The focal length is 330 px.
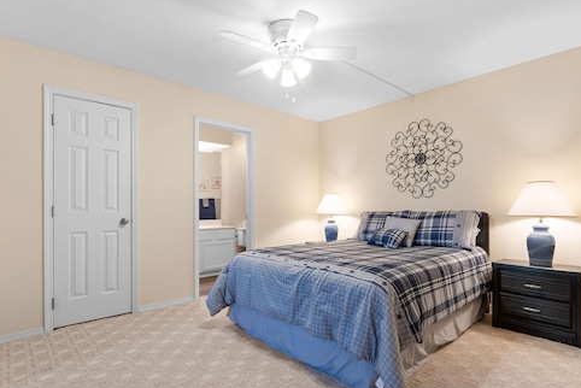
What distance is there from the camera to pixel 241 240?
5.56m

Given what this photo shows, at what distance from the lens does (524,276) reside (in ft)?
8.76

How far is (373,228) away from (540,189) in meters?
1.67

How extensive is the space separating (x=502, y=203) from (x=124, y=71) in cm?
403

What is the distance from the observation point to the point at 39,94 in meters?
2.94

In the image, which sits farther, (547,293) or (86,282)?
(86,282)

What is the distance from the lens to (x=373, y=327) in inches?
70.9

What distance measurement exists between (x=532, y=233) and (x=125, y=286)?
381cm

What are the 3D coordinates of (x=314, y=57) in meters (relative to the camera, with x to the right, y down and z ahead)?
(0.18, -1.02, 2.53)

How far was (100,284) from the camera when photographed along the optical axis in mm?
3175

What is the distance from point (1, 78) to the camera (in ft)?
9.12

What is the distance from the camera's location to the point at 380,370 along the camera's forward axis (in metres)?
1.71

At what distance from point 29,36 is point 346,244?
3343 mm

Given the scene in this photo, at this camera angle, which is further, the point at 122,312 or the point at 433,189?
the point at 433,189

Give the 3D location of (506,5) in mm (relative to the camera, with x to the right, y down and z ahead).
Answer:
(1487, -1289, 2282)

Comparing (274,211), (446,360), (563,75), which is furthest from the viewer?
(274,211)

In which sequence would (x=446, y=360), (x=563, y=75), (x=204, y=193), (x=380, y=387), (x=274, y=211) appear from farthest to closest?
(x=204, y=193) → (x=274, y=211) → (x=563, y=75) → (x=446, y=360) → (x=380, y=387)

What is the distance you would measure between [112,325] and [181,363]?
44.4 inches

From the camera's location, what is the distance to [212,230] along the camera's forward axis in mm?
5267

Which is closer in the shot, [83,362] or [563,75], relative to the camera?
[83,362]

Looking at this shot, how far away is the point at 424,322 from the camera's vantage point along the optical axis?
6.85 feet

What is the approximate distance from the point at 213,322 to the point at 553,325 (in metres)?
2.83

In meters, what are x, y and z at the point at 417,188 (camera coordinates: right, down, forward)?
(1.57, -0.06, 4.03)
